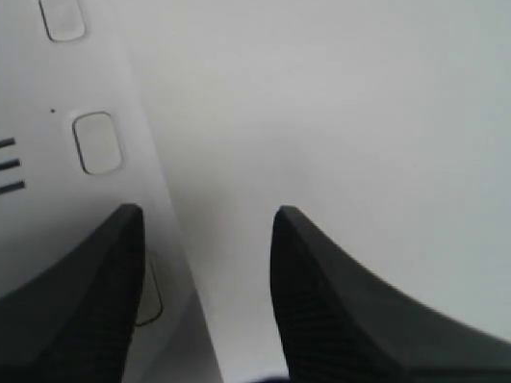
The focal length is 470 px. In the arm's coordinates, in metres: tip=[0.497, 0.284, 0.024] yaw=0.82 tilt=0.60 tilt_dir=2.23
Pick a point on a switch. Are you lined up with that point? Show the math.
Switch: pixel (150, 291)
Going straight down, the gripper lands at: (191, 260)
Error right in the image: about -0.014 m
Error up in the image: about -0.008 m
Image right, in the arm's axes = (cos(yaw), sin(yaw)) = (cos(0.82), sin(0.82)) = (0.682, 0.731)
Image up, in the arm's axes = (-sin(yaw), cos(yaw)) = (-0.731, 0.682)
Move = error right * image right + error up * image up = -0.014 * (0.682, 0.731) + (-0.008) * (-0.731, 0.682) = (-0.004, -0.016) m
New position = tip + move = (0.497, 0.284) + (-0.004, -0.016) = (0.493, 0.268) m
Length of the move = sqrt((-0.004)^2 + (-0.016)^2) = 0.016 m
Lined up (within 0.02 m)? 0.016 < 0.02, so yes
